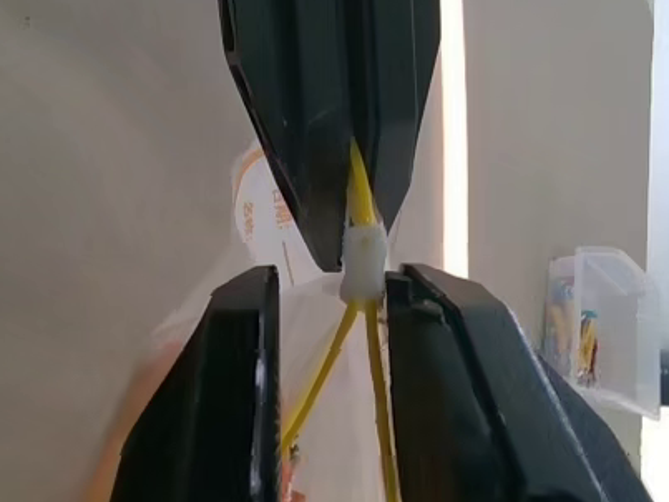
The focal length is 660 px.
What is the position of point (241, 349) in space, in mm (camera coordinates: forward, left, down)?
(72, 10, 11)

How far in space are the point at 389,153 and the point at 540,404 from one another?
0.052 m

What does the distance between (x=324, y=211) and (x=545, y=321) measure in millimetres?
412

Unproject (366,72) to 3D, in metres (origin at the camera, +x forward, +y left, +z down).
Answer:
(0.101, -0.005, -0.028)

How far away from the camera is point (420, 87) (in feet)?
0.343

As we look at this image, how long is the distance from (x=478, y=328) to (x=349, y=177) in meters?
0.039

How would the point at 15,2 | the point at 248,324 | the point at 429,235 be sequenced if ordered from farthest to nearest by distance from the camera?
the point at 429,235, the point at 15,2, the point at 248,324

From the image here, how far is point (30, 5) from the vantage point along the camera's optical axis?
0.181m

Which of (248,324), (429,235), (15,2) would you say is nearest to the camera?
(248,324)

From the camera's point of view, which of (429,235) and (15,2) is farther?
(429,235)

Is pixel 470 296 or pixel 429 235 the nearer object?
pixel 470 296

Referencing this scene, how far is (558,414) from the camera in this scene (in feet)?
0.213

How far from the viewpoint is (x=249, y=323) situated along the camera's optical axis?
76 millimetres

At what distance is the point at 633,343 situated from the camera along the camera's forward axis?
1.768ft

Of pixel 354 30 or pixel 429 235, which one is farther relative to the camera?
pixel 429 235

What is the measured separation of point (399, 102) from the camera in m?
0.103

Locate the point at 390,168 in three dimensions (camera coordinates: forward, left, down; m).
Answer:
(0.107, -0.009, -0.013)

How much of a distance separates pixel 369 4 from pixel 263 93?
0.022m

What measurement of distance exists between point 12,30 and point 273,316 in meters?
0.147

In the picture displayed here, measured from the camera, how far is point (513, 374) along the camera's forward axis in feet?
0.222

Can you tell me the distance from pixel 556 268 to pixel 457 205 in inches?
5.56

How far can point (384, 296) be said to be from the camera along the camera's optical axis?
0.303 feet

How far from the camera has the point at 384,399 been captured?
10.2 cm
